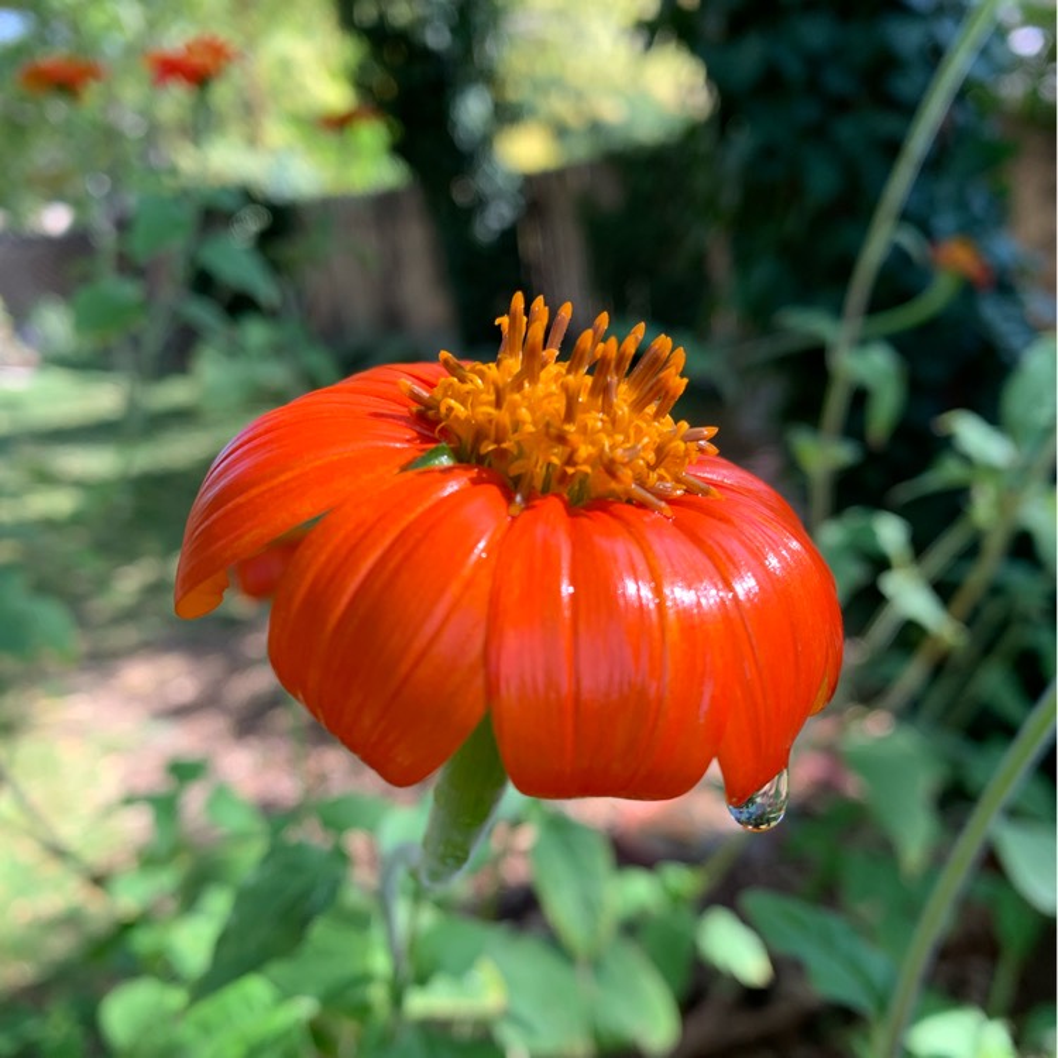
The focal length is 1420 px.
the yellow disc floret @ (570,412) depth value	11.3 centimeters
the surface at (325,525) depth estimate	10.3 centimeters
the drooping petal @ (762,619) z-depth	10.3 centimeters
